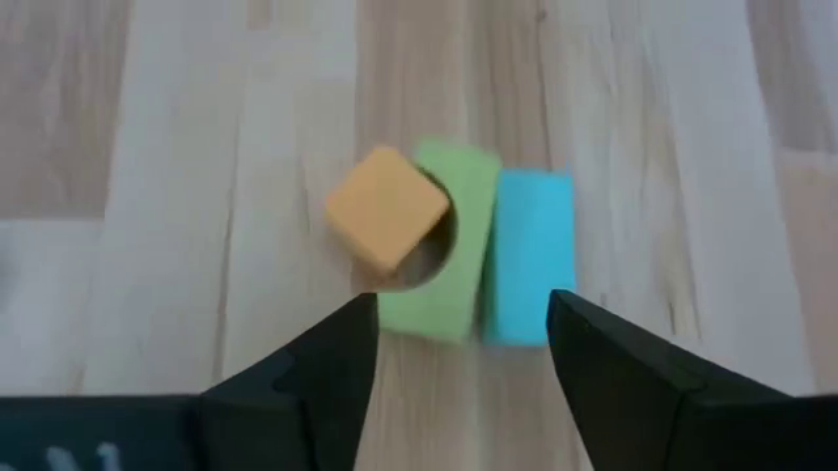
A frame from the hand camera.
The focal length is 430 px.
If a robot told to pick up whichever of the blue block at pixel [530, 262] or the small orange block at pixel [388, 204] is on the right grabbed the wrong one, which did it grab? The small orange block.
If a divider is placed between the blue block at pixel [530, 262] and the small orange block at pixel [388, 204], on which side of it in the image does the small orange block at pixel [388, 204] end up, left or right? Left.
